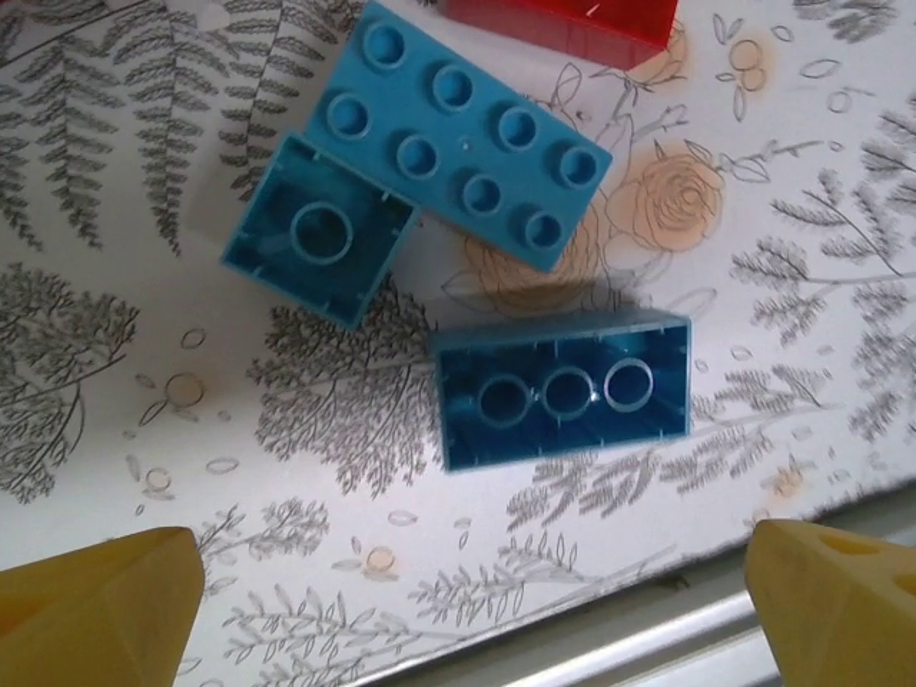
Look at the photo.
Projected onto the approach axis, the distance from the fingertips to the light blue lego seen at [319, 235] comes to 5.1 cm.
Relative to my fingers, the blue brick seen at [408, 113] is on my left.
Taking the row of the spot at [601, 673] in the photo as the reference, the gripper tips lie above it.
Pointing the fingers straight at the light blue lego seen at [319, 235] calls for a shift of 3.3 cm to the left and 4.0 cm up.
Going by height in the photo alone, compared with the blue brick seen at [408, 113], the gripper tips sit lower.
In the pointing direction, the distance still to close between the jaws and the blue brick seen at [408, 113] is 5.9 cm.
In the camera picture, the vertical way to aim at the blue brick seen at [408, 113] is up.
